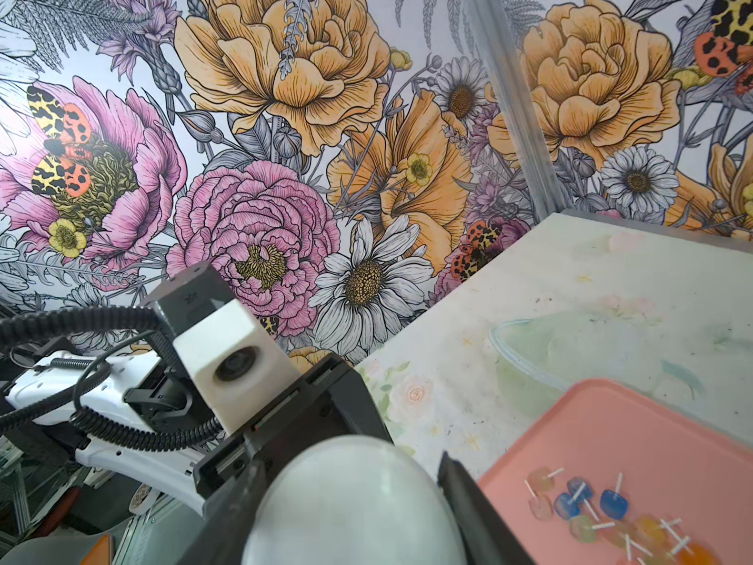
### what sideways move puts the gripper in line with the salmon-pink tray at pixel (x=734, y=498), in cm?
33.2 to the right

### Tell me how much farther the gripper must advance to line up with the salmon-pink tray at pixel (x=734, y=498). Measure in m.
0.116

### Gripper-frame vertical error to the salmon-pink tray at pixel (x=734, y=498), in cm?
18.8 down

